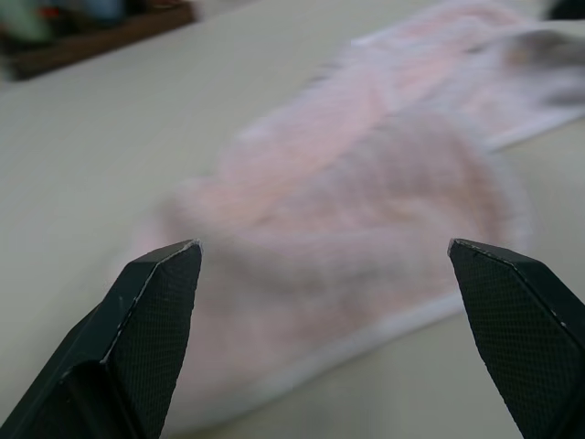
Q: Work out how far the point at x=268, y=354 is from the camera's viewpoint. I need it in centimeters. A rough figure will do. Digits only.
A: 14
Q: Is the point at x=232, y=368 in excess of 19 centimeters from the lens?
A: no
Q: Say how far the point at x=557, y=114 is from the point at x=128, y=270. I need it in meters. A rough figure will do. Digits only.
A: 0.27
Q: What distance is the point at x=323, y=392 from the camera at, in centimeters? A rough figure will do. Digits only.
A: 13
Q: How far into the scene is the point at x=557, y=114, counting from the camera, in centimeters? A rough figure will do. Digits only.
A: 23
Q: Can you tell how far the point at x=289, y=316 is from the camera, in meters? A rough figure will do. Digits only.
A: 0.15
